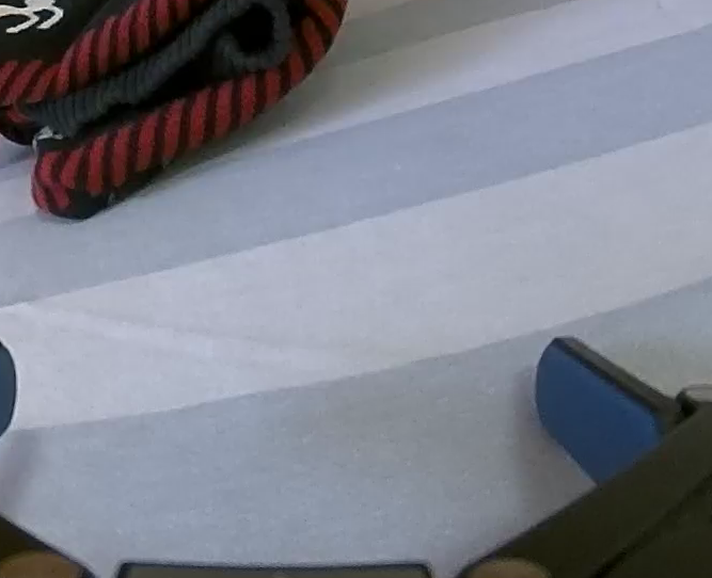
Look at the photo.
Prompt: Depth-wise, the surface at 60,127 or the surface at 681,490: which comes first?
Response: the surface at 681,490

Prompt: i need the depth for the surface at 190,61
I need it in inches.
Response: around 10.4 in

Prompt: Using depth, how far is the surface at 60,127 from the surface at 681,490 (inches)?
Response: around 10.0 in

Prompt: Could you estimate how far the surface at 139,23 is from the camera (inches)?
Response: around 9.8 in

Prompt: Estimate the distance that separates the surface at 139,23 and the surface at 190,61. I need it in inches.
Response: around 0.9 in

